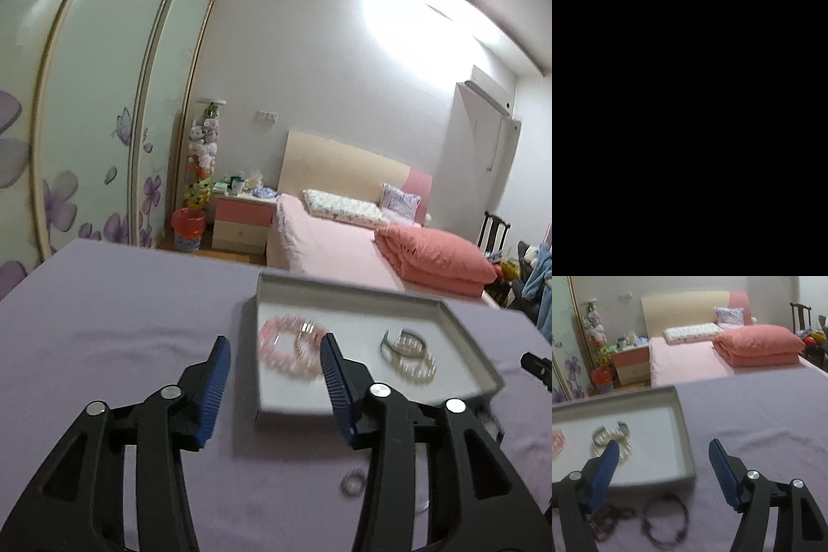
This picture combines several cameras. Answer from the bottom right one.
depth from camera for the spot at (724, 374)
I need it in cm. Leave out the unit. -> 105.1
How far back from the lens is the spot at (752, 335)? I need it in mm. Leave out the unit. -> 1038
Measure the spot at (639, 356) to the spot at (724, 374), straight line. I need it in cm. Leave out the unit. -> 112.2
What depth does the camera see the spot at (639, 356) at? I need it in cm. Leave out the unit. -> 174.5
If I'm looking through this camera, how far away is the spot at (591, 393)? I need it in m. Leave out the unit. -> 1.835
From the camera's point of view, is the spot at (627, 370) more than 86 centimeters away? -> yes
